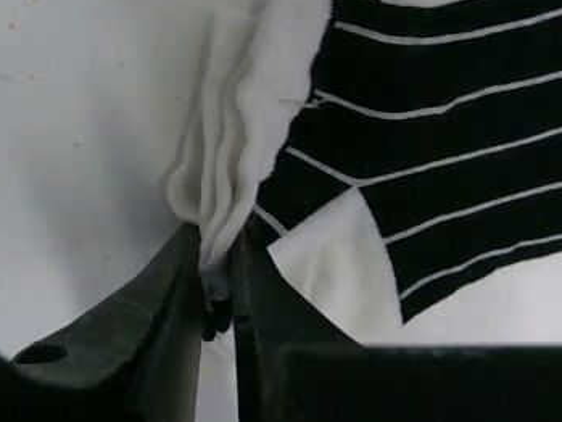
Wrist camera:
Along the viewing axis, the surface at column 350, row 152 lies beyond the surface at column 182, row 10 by 2.2 cm.
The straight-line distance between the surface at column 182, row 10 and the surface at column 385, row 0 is 4.8 cm.
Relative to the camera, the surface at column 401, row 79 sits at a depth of 14.7 cm.
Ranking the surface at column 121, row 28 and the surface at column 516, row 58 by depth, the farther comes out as the surface at column 516, row 58.
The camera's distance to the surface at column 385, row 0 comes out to 14.5 cm.
